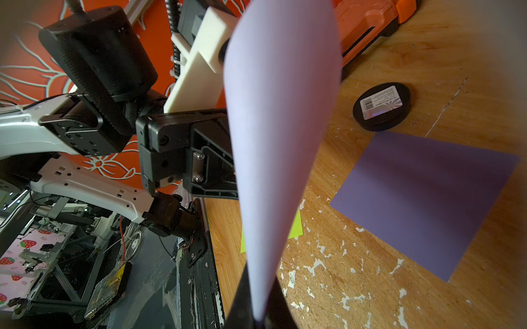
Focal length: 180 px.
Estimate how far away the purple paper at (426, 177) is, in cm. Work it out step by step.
Actual size ≈ 14.5 cm
Edges: (388, 243), (448, 142)
Apparent size = √((448 − 388)² + (243 − 142)²) = 117 px
Depth = focal length × actual size ÷ apparent size = 180 × 14.5 ÷ 117 = 22.3 cm
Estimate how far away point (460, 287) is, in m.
0.177
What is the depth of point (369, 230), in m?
0.248
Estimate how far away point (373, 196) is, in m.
0.266
